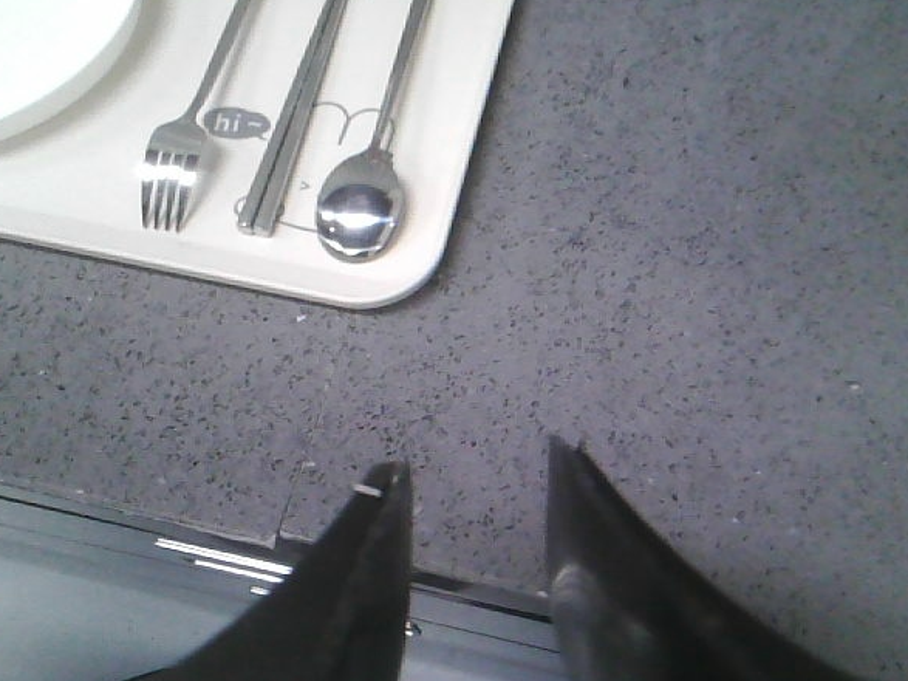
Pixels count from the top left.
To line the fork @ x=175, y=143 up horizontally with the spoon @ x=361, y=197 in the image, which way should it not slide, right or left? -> left
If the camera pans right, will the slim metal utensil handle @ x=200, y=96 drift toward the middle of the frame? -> no
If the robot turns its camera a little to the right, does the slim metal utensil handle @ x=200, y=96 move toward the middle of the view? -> no
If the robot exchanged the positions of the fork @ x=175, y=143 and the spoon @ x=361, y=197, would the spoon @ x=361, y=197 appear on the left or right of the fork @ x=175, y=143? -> left
